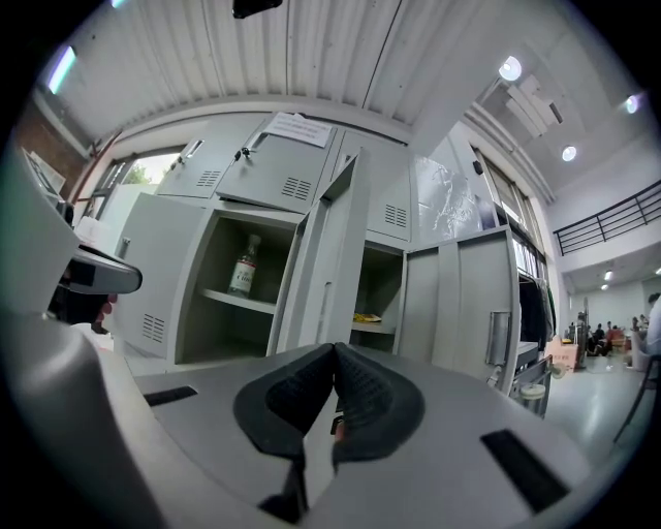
What is the depth value of pixel (x=190, y=281), in inches? Tell me briefly. About 12.4 inches.
Ranking pixel (x=252, y=248) and pixel (x=257, y=213) by distance from the camera, which comes out farther? Answer in a sentence. Pixel (x=252, y=248) is farther.
Who's closer to the camera, pixel (x=282, y=226) or pixel (x=415, y=353)? Tell me briefly. Closer: pixel (x=415, y=353)
I'm trying to figure out if pixel (x=205, y=305) or pixel (x=358, y=124) is closer to the camera. Which? Tell me briefly. Going with pixel (x=205, y=305).
